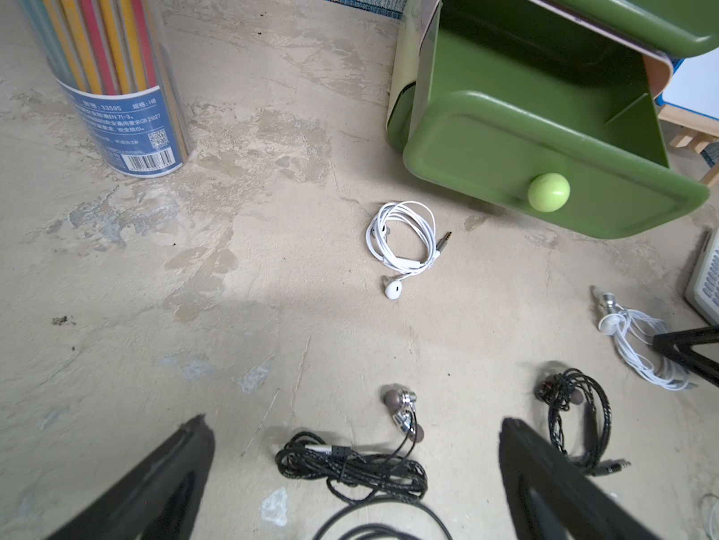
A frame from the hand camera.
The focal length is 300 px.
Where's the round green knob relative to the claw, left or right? right
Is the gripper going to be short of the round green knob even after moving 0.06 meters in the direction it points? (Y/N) Y
